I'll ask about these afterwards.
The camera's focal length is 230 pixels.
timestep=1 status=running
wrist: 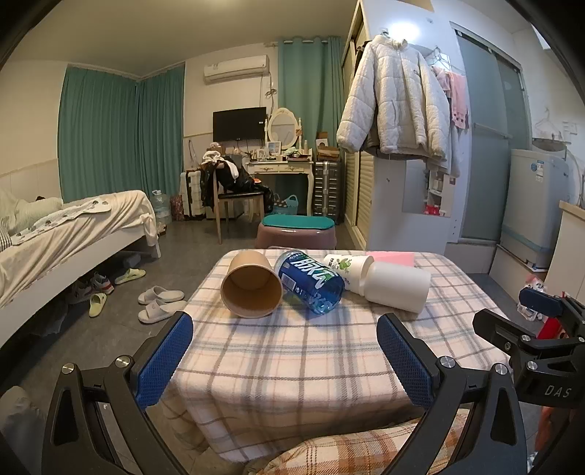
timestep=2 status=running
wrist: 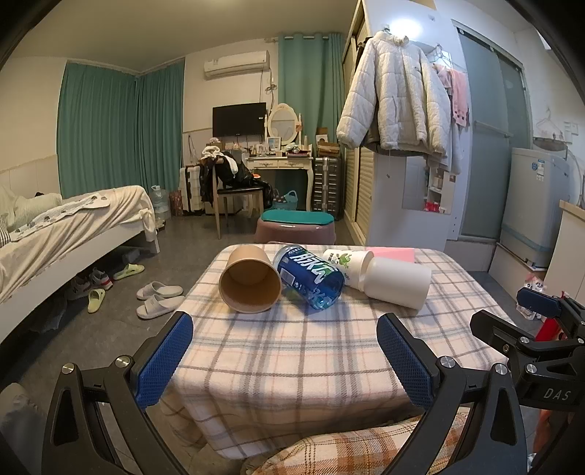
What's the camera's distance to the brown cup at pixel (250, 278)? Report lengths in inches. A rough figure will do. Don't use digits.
fifteen inches
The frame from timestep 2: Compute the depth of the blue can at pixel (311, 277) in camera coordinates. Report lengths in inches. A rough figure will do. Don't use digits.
twelve inches
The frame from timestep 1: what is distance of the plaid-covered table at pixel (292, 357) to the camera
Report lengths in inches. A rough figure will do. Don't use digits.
ten inches
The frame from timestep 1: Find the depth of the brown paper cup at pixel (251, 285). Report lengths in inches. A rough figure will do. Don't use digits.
fifteen inches
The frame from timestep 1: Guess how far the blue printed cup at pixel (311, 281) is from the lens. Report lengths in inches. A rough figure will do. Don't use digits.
twelve inches
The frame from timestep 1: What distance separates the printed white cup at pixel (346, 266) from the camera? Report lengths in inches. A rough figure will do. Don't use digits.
fourteen inches
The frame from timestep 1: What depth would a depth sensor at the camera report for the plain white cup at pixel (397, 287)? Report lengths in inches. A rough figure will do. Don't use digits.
twelve inches
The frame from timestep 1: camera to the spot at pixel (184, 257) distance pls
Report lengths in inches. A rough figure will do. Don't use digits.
sixty-nine inches
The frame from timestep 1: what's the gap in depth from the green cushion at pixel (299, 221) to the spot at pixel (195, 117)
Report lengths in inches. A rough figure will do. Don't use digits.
sixty-six inches
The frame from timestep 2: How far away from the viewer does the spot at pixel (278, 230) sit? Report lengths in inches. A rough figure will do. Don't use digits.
thirty-five inches
